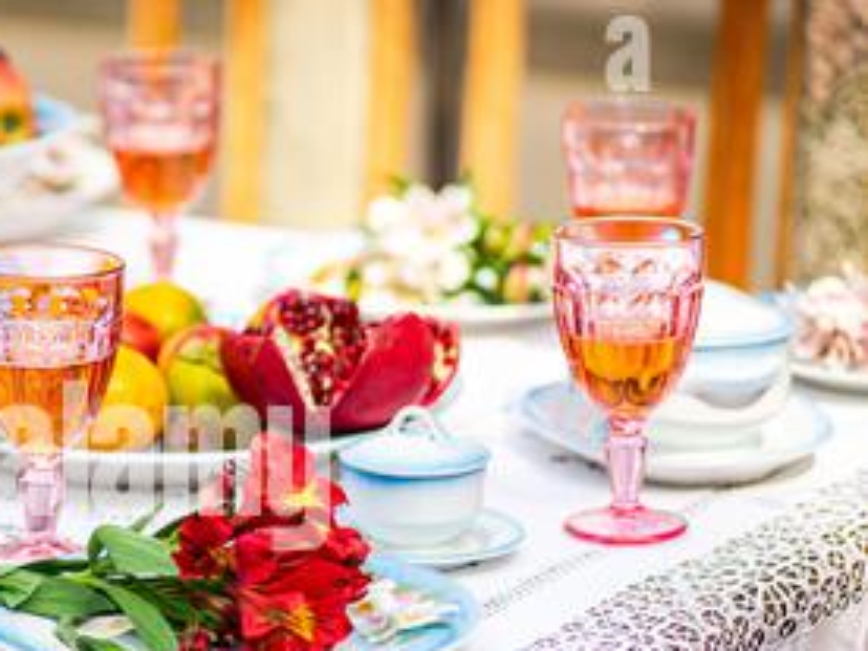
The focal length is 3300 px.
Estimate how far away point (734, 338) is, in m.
1.560
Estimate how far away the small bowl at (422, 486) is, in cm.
143.0
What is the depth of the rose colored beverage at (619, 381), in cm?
145.8
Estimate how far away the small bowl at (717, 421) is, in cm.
156.5
